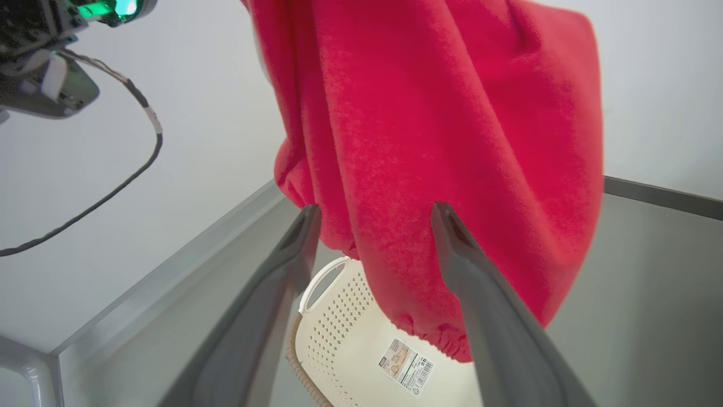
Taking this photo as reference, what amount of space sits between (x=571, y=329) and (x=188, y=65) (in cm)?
86.4

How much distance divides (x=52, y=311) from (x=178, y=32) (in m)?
0.611

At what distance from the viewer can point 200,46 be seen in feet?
1.845

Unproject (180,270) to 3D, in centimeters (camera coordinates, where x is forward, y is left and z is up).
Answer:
(69.4, 44.8, -16.9)

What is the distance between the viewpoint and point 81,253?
1.766ft

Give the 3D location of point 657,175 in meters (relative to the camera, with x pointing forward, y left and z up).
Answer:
(0.515, -0.575, 0.053)

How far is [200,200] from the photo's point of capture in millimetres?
659

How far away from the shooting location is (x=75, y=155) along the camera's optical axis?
0.496m

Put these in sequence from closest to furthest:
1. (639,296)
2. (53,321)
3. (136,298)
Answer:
(639,296) → (53,321) → (136,298)

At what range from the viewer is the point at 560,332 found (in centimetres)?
45.8

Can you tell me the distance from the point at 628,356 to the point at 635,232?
0.275m

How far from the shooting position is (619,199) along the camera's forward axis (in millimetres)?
621

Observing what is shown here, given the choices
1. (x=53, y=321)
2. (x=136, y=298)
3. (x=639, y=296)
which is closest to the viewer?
(x=639, y=296)

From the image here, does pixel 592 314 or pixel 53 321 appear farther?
pixel 53 321

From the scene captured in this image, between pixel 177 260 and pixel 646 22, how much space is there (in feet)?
3.373

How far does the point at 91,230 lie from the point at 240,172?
311 millimetres

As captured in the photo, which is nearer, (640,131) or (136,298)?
(640,131)

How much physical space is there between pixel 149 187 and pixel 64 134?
163 millimetres

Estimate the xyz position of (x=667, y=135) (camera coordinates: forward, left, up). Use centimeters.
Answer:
(46.7, -54.3, 12.0)

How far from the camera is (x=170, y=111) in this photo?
565 mm

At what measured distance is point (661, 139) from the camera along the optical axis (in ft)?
1.566

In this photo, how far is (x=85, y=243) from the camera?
540 mm
